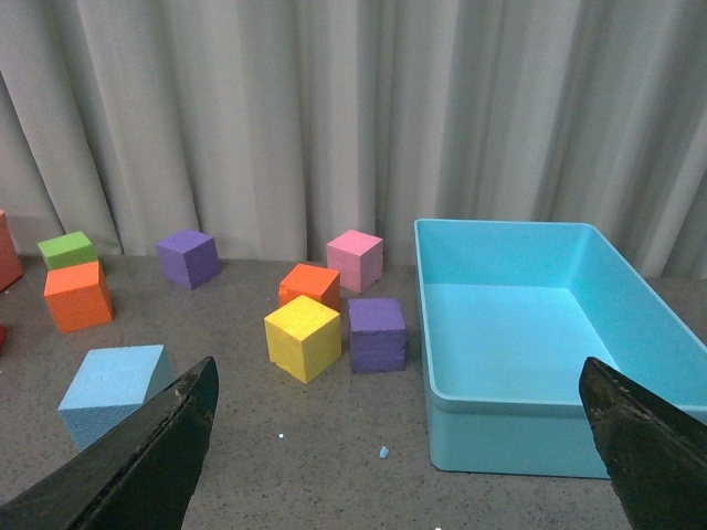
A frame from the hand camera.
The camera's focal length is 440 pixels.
1. Looking at this photo, what's the depth of pixel (x=484, y=31) (cm)?
57.2 cm
2. Figure out the depth difference between pixel (x=21, y=226) and the closer pixel (x=346, y=511)
(Unit: cm)
35.8 cm
3. For pixel (x=259, y=406) and pixel (x=322, y=145), which is farther from the camera?
pixel (x=322, y=145)
4. Is it pixel (x=413, y=334) or pixel (x=600, y=506) that's closer to the camera?
pixel (x=600, y=506)
